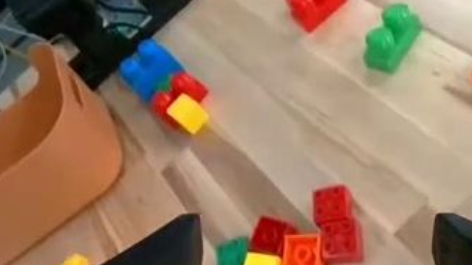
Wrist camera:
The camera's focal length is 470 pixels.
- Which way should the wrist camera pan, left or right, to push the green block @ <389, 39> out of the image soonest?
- left
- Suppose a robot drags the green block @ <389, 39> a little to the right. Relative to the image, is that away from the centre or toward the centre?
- away from the centre
